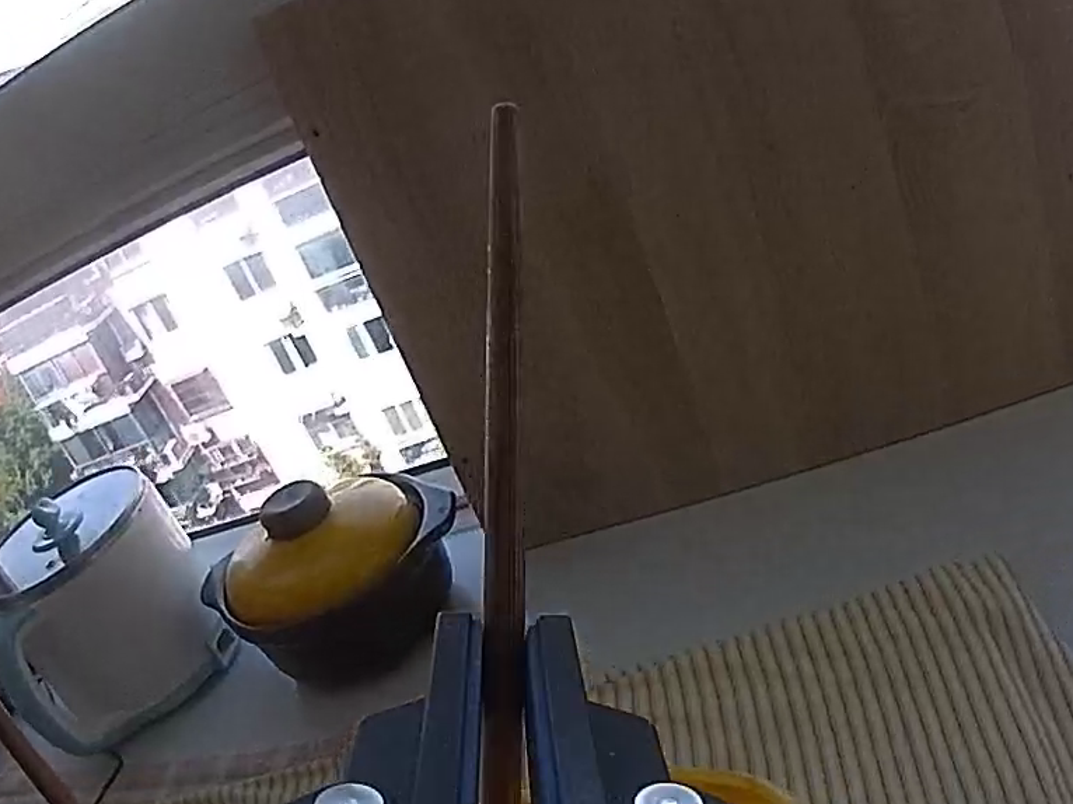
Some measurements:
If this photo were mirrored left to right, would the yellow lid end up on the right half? yes
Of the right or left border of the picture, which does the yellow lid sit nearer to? left
